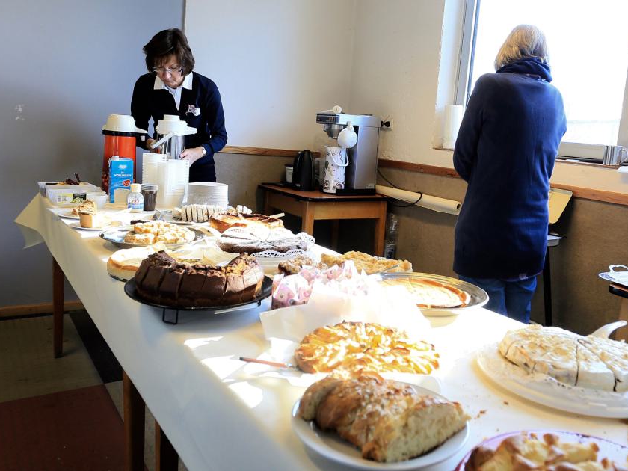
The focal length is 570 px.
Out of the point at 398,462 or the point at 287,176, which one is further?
the point at 287,176

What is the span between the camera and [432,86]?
340cm

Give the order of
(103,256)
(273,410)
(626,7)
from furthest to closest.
(626,7) > (103,256) > (273,410)

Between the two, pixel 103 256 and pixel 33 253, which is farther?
pixel 33 253

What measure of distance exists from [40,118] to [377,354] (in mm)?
3044

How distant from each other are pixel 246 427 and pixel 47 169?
121 inches

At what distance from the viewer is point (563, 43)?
114 inches

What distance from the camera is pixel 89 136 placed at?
3.49 metres

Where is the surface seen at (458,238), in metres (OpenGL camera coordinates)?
(0.58, -0.01, -2.25)

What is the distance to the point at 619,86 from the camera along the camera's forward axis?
260cm

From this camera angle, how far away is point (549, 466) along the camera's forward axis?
1.82 ft

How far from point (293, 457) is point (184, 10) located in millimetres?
3356

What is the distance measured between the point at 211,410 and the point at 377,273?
0.64 meters

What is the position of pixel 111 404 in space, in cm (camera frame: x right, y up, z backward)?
(-82, -69, -244)

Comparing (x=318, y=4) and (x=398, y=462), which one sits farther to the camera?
(x=318, y=4)

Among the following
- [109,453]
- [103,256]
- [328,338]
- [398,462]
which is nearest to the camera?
[398,462]

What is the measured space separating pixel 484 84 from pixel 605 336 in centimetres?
137

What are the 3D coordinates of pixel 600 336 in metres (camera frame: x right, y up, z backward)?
(0.51, -0.18, -0.98)

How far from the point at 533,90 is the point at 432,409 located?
1713 mm

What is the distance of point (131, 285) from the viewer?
1.19m

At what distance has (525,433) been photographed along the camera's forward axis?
633 mm

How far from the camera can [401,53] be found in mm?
3646

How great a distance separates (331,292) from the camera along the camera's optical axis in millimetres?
1054
